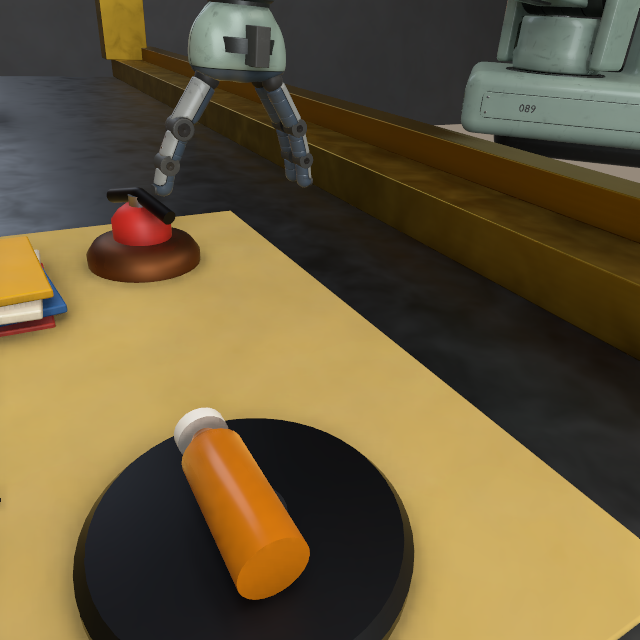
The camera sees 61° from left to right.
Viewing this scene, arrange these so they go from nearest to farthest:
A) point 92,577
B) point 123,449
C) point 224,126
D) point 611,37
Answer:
point 92,577
point 123,449
point 611,37
point 224,126

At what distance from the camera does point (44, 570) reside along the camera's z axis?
0.25m

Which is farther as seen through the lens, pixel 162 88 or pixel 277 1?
pixel 277 1

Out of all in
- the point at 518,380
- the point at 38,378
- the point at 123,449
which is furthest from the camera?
the point at 518,380

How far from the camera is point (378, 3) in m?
5.31

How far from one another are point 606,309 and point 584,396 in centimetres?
10.2

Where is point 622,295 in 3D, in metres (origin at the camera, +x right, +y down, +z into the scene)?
(0.247, -0.020, 0.445)

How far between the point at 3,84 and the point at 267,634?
1.87m

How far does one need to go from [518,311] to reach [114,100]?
1349 mm

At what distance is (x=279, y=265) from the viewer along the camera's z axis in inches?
22.17

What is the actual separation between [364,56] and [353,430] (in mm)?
5834

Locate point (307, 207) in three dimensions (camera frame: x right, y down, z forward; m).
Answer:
(-0.017, -0.155, 0.751)

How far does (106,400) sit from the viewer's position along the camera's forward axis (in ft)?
1.17

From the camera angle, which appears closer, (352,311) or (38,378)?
(38,378)

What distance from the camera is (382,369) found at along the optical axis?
16.00 inches

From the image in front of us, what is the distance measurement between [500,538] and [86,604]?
19.6cm

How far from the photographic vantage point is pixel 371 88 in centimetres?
568.7

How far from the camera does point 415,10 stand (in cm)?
553.6

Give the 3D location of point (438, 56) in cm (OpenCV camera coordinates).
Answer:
(128.8, -286.4, 591.8)

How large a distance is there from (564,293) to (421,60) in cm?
607.4

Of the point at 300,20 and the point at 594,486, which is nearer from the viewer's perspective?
the point at 594,486

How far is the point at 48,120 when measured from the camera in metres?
1.18

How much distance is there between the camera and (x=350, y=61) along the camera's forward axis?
5.43m
